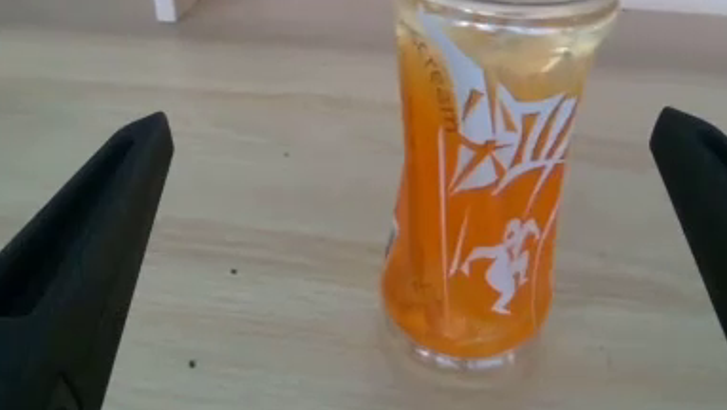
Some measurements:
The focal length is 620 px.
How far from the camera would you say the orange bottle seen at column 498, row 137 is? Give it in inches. 6.9 inches
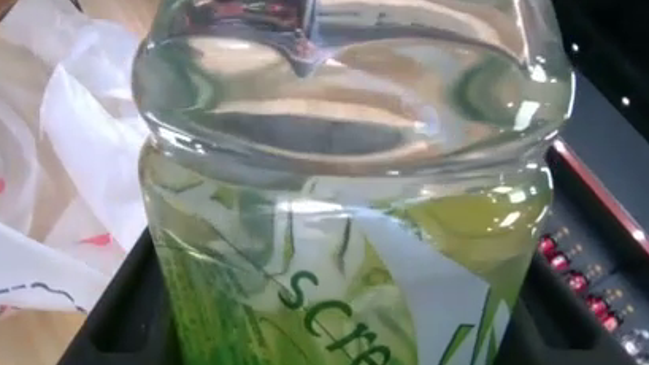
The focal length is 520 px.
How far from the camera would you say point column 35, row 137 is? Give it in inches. 13.5 inches
